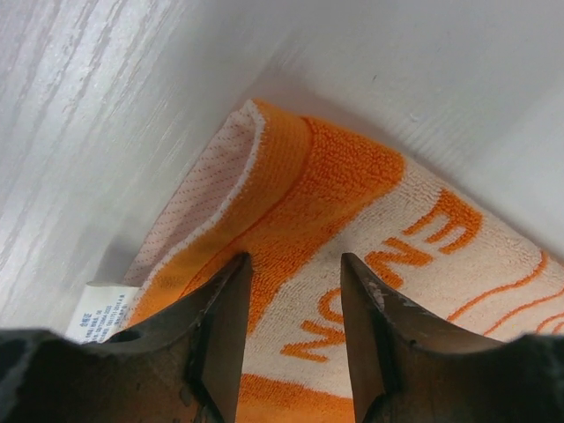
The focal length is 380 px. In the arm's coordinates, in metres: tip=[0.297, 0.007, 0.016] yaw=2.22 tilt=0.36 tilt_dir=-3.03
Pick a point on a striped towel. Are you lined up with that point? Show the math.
Striped towel: pixel (297, 193)
Spot straight below the gripper: (294, 259)
Offset right in the image ≈ 0.000 m
Offset up in the image ≈ 0.034 m
Image right, in the arm's axes = (cos(yaw), sin(yaw)) = (cos(2.22), sin(2.22)) = (-0.605, 0.797)
Image up, in the arm's axes = (-sin(yaw), cos(yaw)) = (-0.797, -0.605)
Move = offset right * image right + offset up * image up = 0.000 * (-0.605, 0.797) + 0.034 * (-0.797, -0.605) = (-0.027, -0.021) m
Goal = tip + move = (0.297, 0.007) + (-0.027, -0.021) = (0.270, -0.014) m
Length of the move = sqrt((-0.027)^2 + (-0.021)^2) = 0.034 m
Lined up (within 0.02 m)? 0.034 >= 0.02, so no
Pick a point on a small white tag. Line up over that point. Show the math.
Small white tag: pixel (105, 301)
Spot straight below the gripper: (294, 259)
Offset right in the image ≈ -0.076 m
Offset up in the image ≈ -0.015 m
Image right, in the arm's axes = (cos(yaw), sin(yaw)) = (cos(2.22), sin(2.22)) = (-0.605, 0.797)
Image up, in the arm's axes = (-sin(yaw), cos(yaw)) = (-0.797, -0.605)
Move = offset right * image right + offset up * image up = -0.076 * (-0.605, 0.797) + (-0.015) * (-0.797, -0.605) = (0.058, -0.051) m
Goal = tip + move = (0.297, 0.007) + (0.058, -0.051) = (0.355, -0.044) m
Length of the move = sqrt(0.058^2 + (-0.051)^2) = 0.077 m
Already lined up (within 0.02 m)? 0.077 >= 0.02, so no
